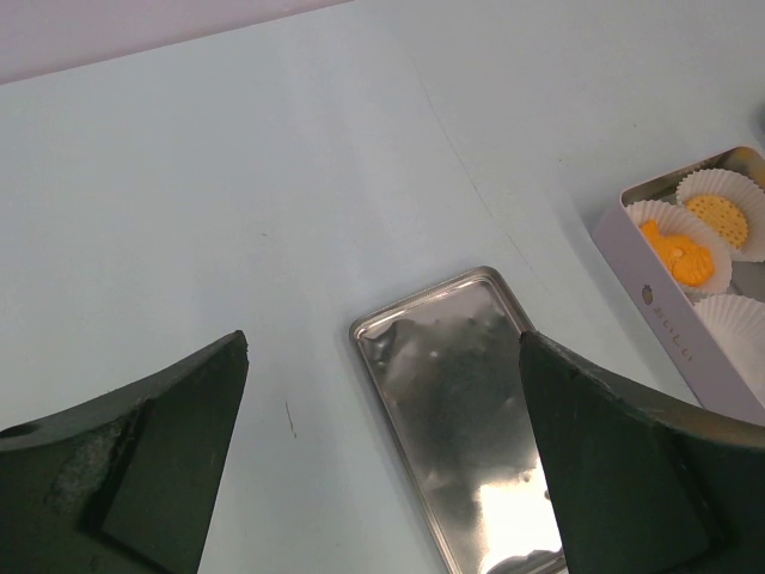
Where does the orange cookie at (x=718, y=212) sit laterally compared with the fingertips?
0.254 metres to the right
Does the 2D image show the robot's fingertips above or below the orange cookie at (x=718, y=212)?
below
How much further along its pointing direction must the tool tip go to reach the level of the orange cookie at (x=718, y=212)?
0.186 metres
